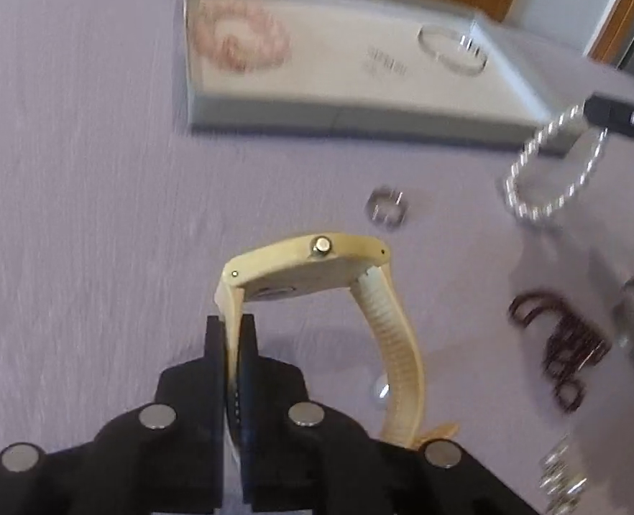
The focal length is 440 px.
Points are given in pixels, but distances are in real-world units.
Query: How far is pixel (522, 206) to pixel (26, 57)?
Result: 350 millimetres
Query: How much distance separates the camera from pixel (7, 303)?
Result: 151 millimetres
Query: which is deeper pixel (520, 30) or pixel (552, 241)
Result: pixel (520, 30)
Query: Straight-line distance, pixel (77, 67) to pixel (520, 30)?
Result: 522 millimetres
Query: Which is farther out, pixel (161, 293) or pixel (77, 67)?
Result: pixel (77, 67)
